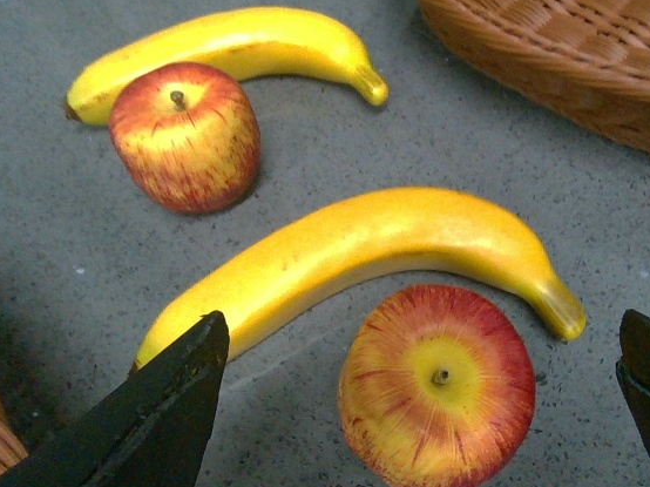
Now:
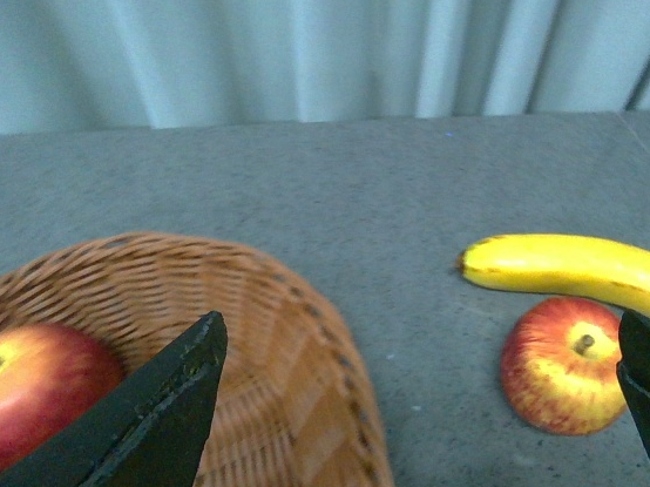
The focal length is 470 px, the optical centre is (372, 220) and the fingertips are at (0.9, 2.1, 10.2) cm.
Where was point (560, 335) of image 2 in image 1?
[143, 104]
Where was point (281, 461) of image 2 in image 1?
out of view
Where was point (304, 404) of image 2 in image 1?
out of view
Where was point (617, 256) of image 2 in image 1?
[219, 25]
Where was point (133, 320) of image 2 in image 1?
out of view
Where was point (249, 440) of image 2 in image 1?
out of view
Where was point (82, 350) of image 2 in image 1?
out of view
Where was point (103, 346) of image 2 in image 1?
out of view
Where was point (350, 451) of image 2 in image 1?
out of view
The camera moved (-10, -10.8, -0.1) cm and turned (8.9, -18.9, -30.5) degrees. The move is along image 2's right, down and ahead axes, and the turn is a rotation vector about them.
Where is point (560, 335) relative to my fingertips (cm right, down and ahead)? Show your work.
In image 1: (143, 104)
Lens distortion: small
Without the rotation = (143, 104) rotated by (-8.9, 18.9, 30.5) degrees = (372, 132)
Disparity in y = 132 - 335 = -203 px
Pixels from centre = 132 - 220 = -88 px
Depth = (focal length · move down - pixels from centre · move ahead) / disparity = (470 · (-10.8) - (-88) · (-0.1)) / (-203) = (-5076 - 8.8) / (-203) = -5084.8 / (-203) = 25.0 cm
Right of the camera = (x - centre x) · depth / focal length = (560 - 372) · 25.0 / 470 = 10.0 cm
Down from the camera = (y - centre y) · depth / focal length = (335 - 220) · 25.0 / 470 = 6.1 cm
From the fingertips = (right, down, depth) - fingertips = (10.0, 6.1, 25.0) - (0.9, 2.1, 10.2) = (9.1, 4.0, 14.8) cm
Would the fingertips close on that exact spot? no
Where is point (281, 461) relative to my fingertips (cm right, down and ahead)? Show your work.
In image 1: out of view, so can't triangulate
Depth ≈ 24.1 cm
Right of the camera ≈ -4.8 cm
Down from the camera ≈ 12.5 cm
From the fingertips = (right, down, depth) - fingertips = (-4.8, 12.5, 24.1) - (0.9, 2.1, 10.2) = (-5.7, 10.4, 13.9) cm
Would the fingertips close on that exact spot? no
